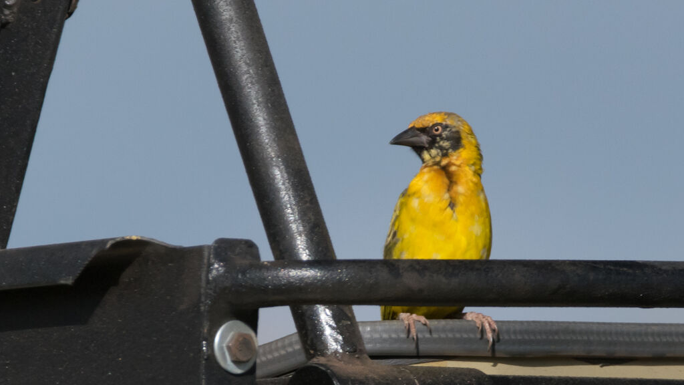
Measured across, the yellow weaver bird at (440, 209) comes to 44 millimeters.
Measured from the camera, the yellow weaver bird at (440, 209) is 653 millimeters away.
